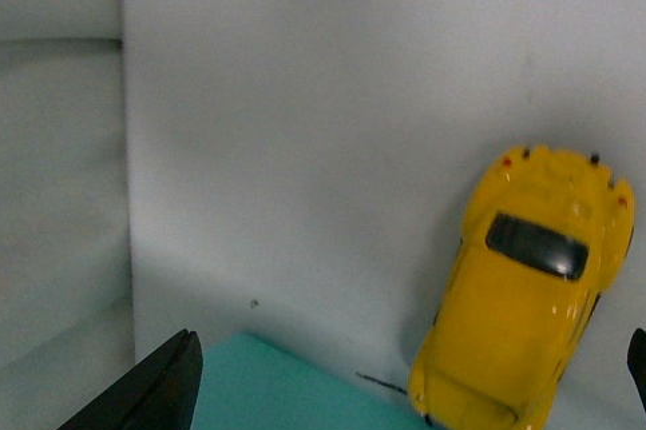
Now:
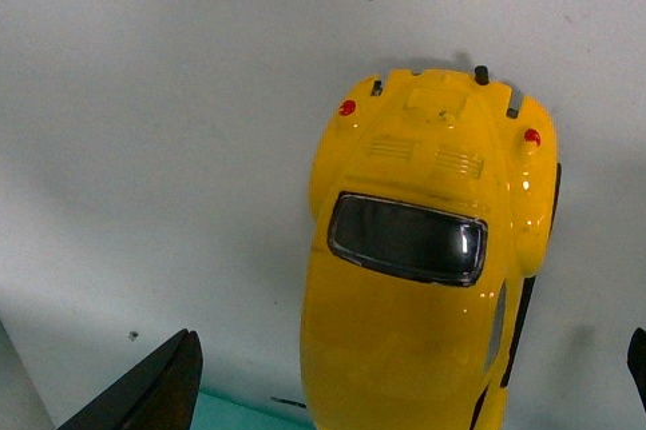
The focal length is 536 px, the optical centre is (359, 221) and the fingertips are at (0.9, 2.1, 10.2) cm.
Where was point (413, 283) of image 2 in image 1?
[538, 275]
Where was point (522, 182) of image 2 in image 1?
[612, 229]
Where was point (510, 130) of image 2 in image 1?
[608, 195]
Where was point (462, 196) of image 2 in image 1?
[577, 228]
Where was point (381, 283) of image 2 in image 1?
[517, 271]
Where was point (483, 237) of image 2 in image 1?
[586, 255]
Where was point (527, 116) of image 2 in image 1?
[620, 189]
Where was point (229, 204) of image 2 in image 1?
[378, 214]
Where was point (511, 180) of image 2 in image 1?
[606, 226]
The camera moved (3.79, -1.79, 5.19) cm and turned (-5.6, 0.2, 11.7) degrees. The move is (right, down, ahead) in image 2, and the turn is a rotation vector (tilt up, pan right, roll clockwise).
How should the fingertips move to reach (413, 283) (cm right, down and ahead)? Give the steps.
Same point in image 1: (538, 275)
Lens distortion: small
With the camera's turn undone = (538, 275) rotated by (5.6, -0.2, -11.7) degrees = (538, 186)
Disparity in x = 538 - 413 = 125 px
Pixels from centre = 538 - 359 = 179 px
Depth = (focal length × move right - pixels from centre × move ahead) / disparity = (536 × 3.79 - 179 × 5.19) / 125 = (2031.44 - 929.01) / 125 = 1102.43 / 125 = 8.8 cm
Right of the camera = (x - centre x) × depth / focal length = (413 - 359) × 8.8 / 536 = 0.9 cm
Down from the camera = (y - centre y) × depth / focal length = (283 - 221) × 8.8 / 536 = 1.0 cm
From the fingertips = (right, down, depth) - fingertips = (0.9, 1.0, 8.8) - (0.9, 2.1, 10.2) = (0.0, -1.1, -1.4) cm
Between the fingers? maybe
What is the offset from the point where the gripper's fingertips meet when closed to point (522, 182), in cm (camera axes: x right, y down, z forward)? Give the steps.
Same point in image 1: (612, 229)
Lens distortion: small
With the camera's turn undone = (612, 229) rotated by (5.6, -0.2, -11.7) degrees = (603, 125)
Disparity in x = 603 - 522 = 81 px
Pixels from centre = 603 - 359 = 244 px
Depth = (focal length × move right - pixels from centre × move ahead) / disparity = (536 × 3.79 - 244 × 5.19) / 81 = (2031.44 - 1266.36) / 81 = 765.08 / 81 = 9.4 cm
Right of the camera = (x - centre x) × depth / focal length = (522 - 359) × 9.4 / 536 = 2.9 cm
Down from the camera = (y - centre y) × depth / focal length = (182 - 221) × 9.4 / 536 = -0.7 cm
From the fingertips = (right, down, depth) - fingertips = (2.9, -0.7, 9.4) - (0.9, 2.1, 10.2) = (2.0, -2.8, -0.8) cm
Between the fingers? no
